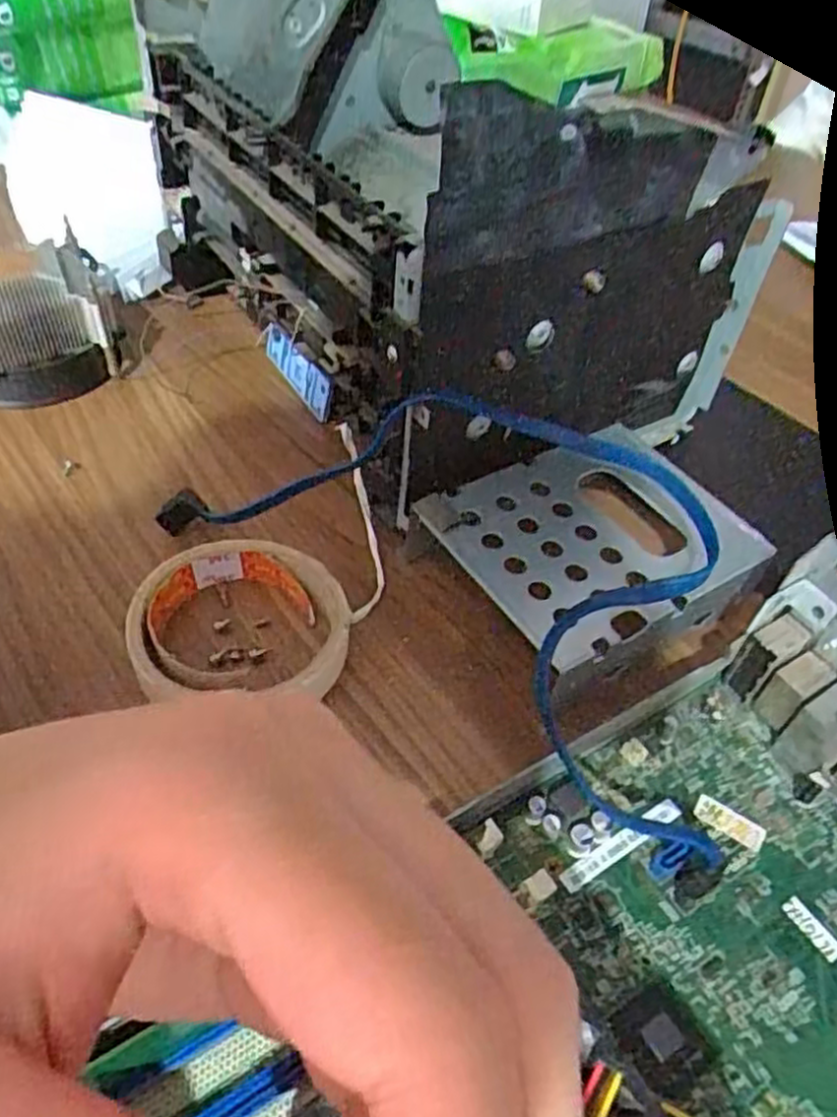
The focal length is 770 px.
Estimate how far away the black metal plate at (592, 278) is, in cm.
35.5
